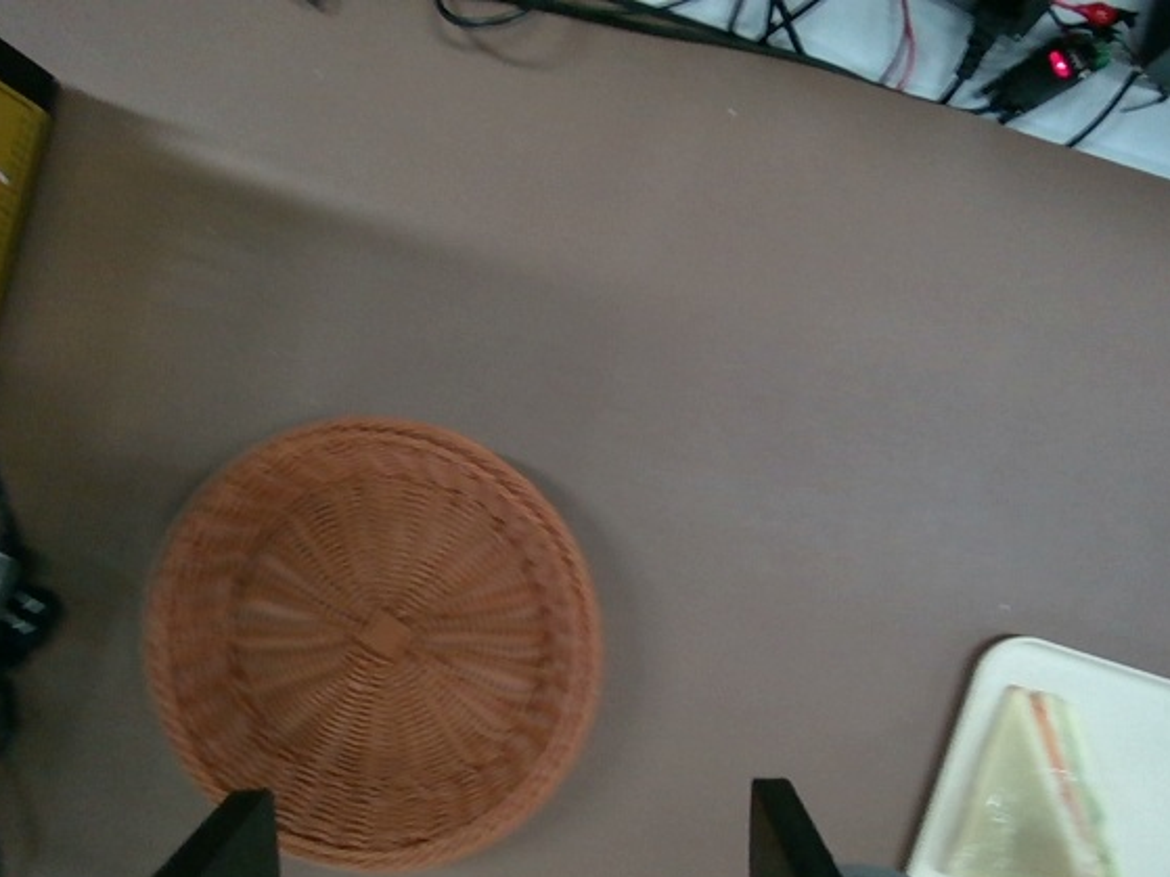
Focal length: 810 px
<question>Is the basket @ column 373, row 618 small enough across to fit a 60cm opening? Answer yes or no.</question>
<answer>Yes.</answer>
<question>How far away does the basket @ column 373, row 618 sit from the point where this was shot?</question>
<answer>21.9in.</answer>
